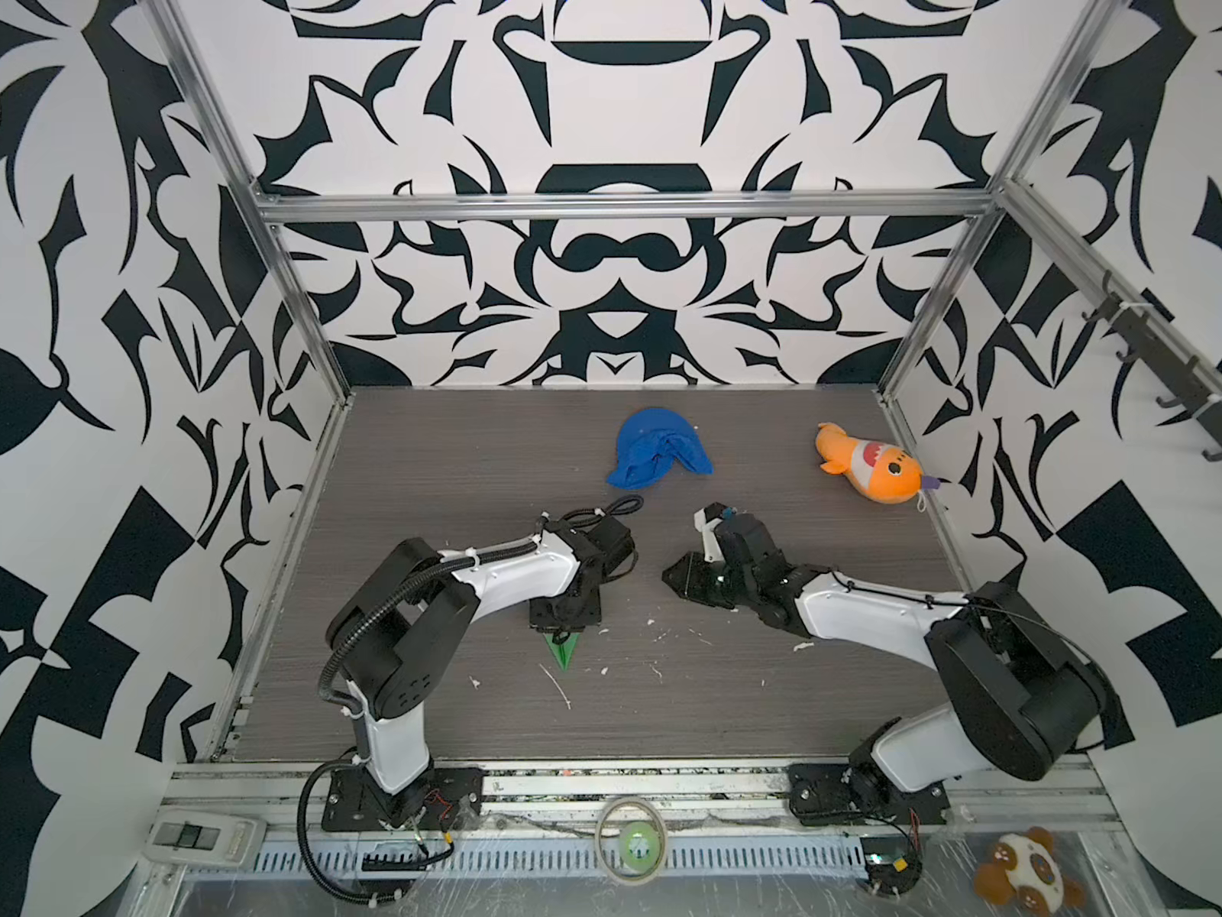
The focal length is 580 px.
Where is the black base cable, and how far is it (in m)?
(304, 790), 0.700 m
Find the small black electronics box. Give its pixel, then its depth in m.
(893, 863), 0.718 m
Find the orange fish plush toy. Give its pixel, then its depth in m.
(885, 472), 1.001 m
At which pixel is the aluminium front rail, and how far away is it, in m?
(205, 801), 0.764 m
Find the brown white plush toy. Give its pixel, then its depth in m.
(1024, 870), 0.681 m
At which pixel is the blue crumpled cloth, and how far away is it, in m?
(650, 439), 1.071 m
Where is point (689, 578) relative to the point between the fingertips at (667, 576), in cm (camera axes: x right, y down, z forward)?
1.7, -2.1, -10.5
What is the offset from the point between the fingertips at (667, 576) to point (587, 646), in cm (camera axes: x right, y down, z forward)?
-12.5, 10.1, -2.6
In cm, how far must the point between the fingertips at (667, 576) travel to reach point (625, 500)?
17.9
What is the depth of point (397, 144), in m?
0.897
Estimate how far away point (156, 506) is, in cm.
76.1
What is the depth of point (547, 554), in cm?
62.7
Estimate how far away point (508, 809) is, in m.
0.749
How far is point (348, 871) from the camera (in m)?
0.707
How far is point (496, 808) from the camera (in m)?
0.751
